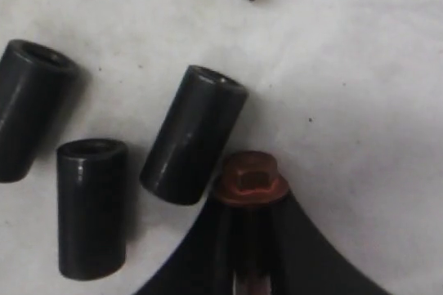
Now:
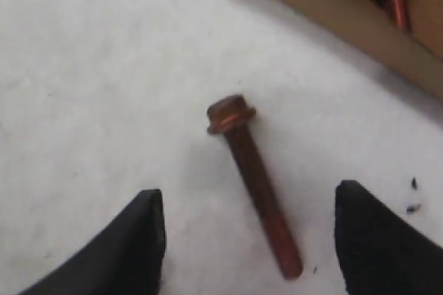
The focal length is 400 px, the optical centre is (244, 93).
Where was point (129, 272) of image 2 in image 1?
on the gripper
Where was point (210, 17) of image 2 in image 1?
out of view
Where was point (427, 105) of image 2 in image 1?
out of view
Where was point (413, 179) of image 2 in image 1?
out of view
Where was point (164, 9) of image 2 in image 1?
out of view
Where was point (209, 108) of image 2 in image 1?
out of view
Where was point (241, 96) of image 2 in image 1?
out of view
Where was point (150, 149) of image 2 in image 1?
out of view
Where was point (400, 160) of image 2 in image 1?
out of view
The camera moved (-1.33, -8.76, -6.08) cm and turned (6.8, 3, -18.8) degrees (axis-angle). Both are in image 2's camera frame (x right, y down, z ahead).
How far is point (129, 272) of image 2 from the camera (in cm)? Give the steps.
Match in image 1: it moves with the camera, so can't triangulate
Depth by eye: about 9.0 cm
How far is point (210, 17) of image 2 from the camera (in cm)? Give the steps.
Match in image 1: out of view, so can't triangulate
Depth by eye: about 16.3 cm
